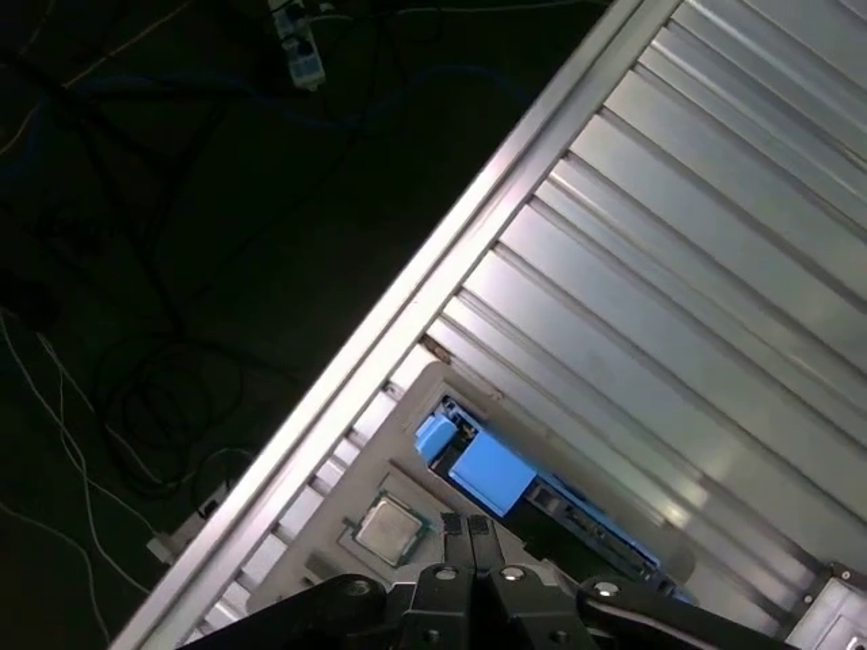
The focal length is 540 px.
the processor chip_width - 1.4 inches
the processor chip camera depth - 13.1 inches
